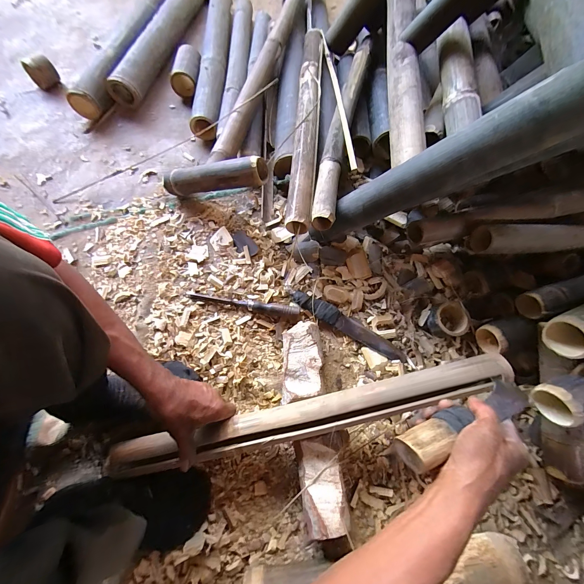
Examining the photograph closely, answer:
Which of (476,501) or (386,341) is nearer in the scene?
(476,501)

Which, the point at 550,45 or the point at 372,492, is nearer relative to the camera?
the point at 550,45

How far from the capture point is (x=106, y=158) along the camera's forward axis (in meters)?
0.718

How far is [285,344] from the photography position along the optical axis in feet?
1.702

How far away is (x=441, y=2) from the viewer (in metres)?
0.459

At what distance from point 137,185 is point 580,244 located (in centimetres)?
98.3

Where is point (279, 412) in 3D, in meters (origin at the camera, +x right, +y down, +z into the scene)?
(-0.020, 0.198, 0.445)

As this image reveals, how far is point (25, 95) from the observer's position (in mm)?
786

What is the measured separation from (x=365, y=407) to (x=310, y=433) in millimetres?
97

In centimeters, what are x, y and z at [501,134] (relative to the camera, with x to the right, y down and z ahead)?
(26.1, -19.6, 33.6)

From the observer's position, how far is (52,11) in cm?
93.9

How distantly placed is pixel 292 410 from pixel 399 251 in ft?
1.417

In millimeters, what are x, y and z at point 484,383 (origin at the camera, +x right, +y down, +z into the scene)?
(306, 146, 428)

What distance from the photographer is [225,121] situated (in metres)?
0.641

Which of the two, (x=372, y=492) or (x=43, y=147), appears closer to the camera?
(x=372, y=492)

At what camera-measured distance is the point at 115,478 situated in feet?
1.394

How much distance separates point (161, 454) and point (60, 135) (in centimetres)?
86.6

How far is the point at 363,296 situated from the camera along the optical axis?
0.579m

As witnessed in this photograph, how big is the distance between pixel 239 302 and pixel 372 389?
12.23 inches

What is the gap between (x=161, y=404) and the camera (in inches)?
14.68

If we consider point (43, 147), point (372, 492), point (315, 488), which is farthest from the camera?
point (43, 147)

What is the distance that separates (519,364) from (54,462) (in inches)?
34.79

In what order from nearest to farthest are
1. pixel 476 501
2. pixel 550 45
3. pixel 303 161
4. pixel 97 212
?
pixel 476 501, pixel 550 45, pixel 303 161, pixel 97 212
